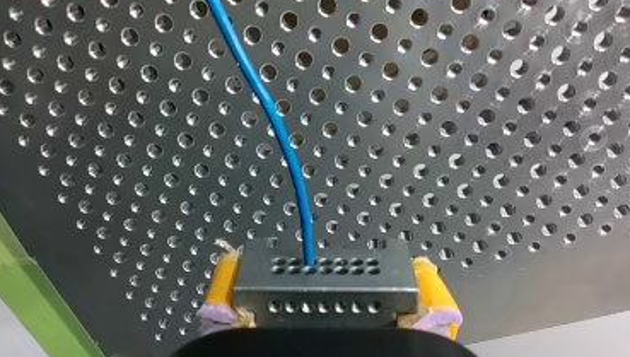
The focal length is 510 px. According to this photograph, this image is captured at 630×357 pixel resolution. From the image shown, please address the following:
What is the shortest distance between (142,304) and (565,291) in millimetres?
279

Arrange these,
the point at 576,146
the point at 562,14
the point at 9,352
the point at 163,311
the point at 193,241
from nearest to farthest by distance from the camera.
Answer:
the point at 562,14
the point at 576,146
the point at 193,241
the point at 163,311
the point at 9,352

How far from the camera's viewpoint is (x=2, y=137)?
30.1 cm

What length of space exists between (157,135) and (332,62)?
10.7 cm

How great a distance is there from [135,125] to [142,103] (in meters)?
0.015

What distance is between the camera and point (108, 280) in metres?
0.346

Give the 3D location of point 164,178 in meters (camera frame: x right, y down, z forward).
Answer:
(-0.089, 0.000, 0.305)

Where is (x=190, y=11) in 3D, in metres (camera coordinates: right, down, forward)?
(-0.062, -0.083, 0.259)

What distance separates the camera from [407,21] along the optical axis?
0.829 feet

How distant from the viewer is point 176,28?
263 mm

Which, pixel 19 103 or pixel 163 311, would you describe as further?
pixel 163 311

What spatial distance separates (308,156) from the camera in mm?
290

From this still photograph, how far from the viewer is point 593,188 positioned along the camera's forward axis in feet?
0.939

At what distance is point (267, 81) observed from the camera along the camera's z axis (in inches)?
10.72

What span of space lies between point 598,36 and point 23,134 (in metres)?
0.312

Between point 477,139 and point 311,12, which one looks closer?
point 311,12

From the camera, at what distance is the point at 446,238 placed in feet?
1.012
